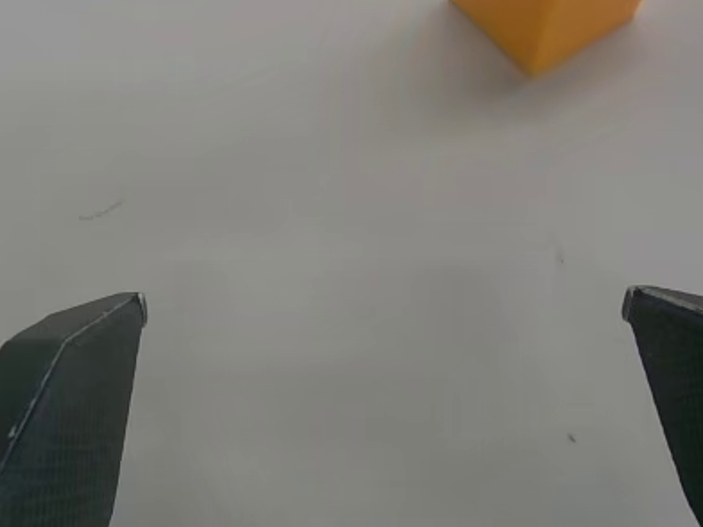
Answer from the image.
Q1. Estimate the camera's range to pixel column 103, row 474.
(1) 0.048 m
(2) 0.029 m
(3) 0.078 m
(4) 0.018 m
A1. 3

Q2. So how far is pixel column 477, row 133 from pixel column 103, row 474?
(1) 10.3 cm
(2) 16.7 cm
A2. 1

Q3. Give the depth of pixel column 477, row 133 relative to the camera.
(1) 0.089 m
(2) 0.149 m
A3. 2

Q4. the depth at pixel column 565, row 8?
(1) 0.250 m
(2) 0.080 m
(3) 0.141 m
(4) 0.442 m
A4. 3

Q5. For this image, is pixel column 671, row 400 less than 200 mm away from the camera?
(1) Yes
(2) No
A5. 1

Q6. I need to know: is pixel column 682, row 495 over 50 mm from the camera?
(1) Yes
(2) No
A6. 1

